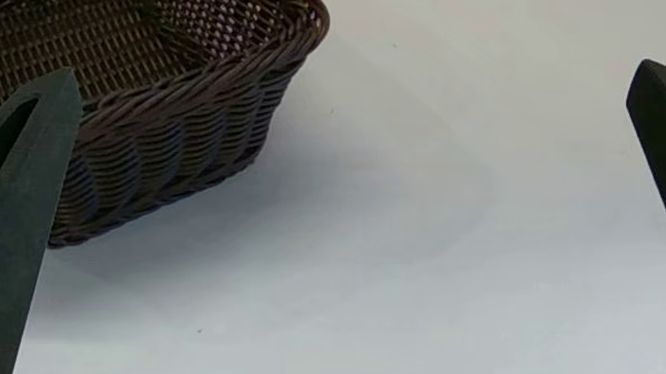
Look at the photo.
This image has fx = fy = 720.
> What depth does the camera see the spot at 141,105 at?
Approximately 12.4 inches.
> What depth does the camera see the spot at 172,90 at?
Approximately 12.6 inches.
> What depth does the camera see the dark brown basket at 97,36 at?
Approximately 19.2 inches.
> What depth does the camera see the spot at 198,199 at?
Approximately 16.0 inches.
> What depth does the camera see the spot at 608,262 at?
Approximately 15.3 inches.
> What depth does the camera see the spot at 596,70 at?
Approximately 20.0 inches.
